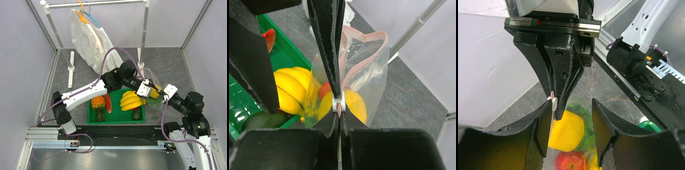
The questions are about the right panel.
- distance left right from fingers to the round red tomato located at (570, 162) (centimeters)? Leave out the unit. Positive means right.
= -0.6
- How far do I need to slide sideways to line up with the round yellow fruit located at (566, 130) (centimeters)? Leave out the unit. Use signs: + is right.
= -1.0
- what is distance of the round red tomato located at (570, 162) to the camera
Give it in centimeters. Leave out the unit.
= 30.9
